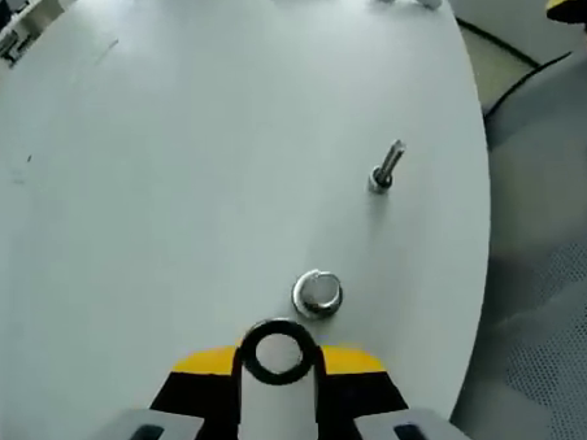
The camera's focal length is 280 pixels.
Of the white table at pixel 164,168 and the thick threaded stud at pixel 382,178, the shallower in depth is the thick threaded stud.
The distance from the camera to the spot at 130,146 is 255 mm.
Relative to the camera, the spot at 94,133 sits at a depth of 267 mm.
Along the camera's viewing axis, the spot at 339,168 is 237 mm out.
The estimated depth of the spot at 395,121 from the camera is 252 mm.
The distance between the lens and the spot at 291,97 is 264 mm.
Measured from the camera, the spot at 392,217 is 222 mm away.
